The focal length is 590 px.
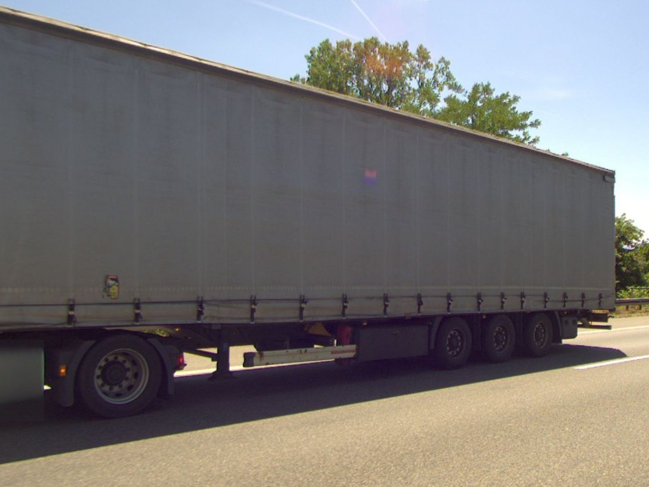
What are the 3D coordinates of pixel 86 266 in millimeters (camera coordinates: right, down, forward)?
(-2489, 242, 6376)

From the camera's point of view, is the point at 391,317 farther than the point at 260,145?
Yes

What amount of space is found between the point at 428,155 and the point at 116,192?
506cm

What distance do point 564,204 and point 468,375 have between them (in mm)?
5042

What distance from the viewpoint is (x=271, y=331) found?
842 cm

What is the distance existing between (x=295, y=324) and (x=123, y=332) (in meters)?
2.52

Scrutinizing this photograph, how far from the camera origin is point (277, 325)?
8425 millimetres

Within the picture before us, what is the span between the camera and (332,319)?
29.2ft

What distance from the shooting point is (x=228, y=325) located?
314 inches

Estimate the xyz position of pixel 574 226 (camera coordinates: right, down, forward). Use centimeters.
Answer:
(529, -35, 1230)

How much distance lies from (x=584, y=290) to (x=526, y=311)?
75.8 inches

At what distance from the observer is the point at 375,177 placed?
8.98 meters

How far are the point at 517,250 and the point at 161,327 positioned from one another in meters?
6.90

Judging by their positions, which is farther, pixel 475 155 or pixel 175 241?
pixel 475 155

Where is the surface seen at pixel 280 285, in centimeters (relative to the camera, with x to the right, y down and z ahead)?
(-57, 53, 781)

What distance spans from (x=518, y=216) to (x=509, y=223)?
37 centimetres

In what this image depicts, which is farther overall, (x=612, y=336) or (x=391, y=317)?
(x=612, y=336)

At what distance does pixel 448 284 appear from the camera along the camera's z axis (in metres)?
9.79

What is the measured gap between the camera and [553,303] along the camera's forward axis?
11697 mm

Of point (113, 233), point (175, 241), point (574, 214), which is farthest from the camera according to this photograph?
point (574, 214)

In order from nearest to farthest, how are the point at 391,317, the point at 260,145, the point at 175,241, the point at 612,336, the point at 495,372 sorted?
the point at 175,241 < the point at 260,145 < the point at 495,372 < the point at 391,317 < the point at 612,336

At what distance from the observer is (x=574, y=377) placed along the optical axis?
8622 millimetres

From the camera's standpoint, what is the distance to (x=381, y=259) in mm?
8957
